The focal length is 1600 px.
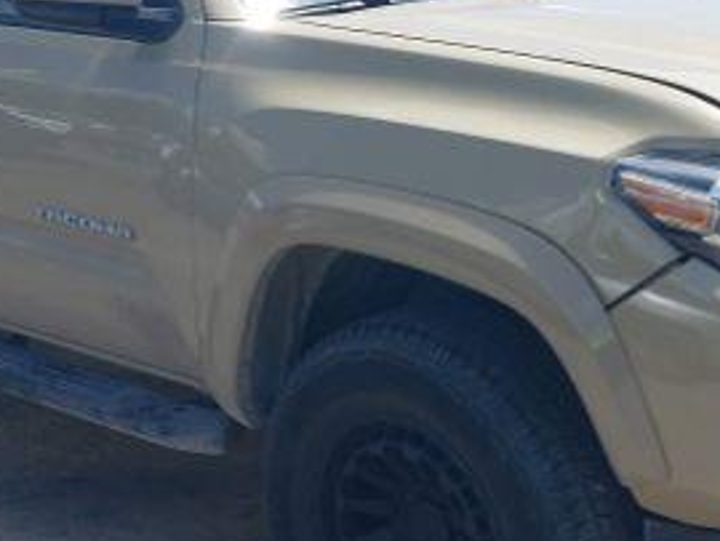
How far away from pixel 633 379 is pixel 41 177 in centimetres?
181

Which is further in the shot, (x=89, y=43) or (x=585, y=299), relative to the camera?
(x=89, y=43)

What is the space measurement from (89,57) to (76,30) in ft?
0.35

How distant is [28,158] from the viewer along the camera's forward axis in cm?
409

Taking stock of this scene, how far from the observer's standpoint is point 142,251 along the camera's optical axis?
12.6 feet

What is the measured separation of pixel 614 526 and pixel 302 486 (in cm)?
76

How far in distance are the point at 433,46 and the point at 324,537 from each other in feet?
3.61

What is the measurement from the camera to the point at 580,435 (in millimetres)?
3111

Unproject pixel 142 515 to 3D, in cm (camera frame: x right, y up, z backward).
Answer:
(-64, -72, -472)

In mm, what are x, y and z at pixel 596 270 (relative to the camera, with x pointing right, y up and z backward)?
(433, 0, -2915)

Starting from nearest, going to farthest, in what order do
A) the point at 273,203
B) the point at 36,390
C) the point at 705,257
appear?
the point at 705,257 < the point at 273,203 < the point at 36,390

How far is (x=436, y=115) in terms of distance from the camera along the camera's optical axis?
3208 millimetres

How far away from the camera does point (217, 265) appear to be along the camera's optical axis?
363cm

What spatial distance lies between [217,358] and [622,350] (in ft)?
3.84

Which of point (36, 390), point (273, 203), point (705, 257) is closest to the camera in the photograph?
point (705, 257)

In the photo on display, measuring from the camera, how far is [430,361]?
319cm

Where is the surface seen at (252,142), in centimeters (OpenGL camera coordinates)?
(-24, 28, -351)

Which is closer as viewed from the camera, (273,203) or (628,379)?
(628,379)

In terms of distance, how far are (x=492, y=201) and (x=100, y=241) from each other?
1.28 m

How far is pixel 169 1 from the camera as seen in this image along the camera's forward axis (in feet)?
12.5

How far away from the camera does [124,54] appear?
3831 millimetres

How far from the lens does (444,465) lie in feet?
10.7

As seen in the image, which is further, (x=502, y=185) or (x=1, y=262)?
(x=1, y=262)
